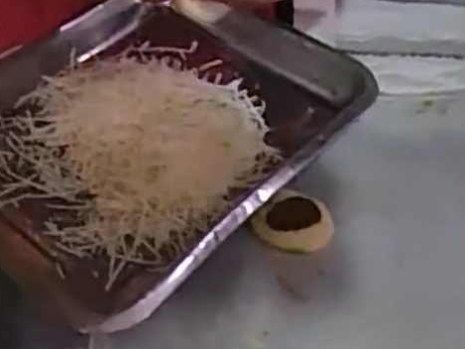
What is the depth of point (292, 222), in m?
0.542
